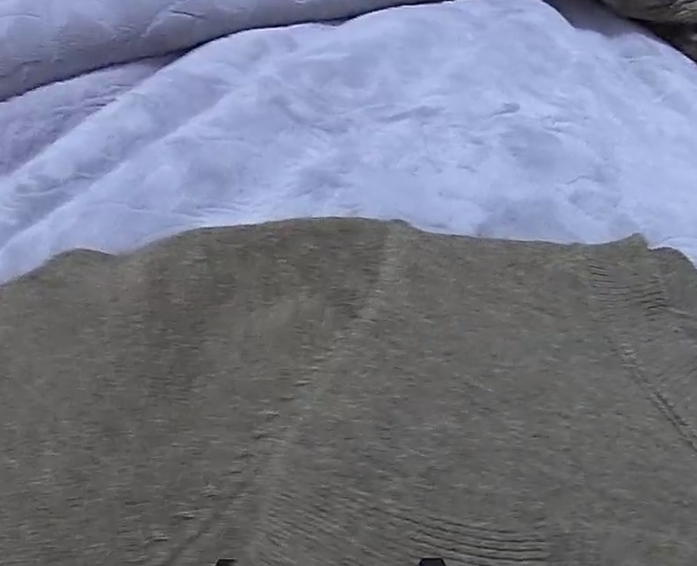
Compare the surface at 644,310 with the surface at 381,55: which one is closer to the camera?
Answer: the surface at 644,310
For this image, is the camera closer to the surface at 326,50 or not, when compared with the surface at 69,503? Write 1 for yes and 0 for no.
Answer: 0
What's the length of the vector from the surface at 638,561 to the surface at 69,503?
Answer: approximately 154 mm
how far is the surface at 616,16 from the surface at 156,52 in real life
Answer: approximately 368 mm
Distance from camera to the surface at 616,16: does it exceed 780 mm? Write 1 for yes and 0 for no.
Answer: 0
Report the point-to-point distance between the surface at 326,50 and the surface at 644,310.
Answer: approximately 233 mm
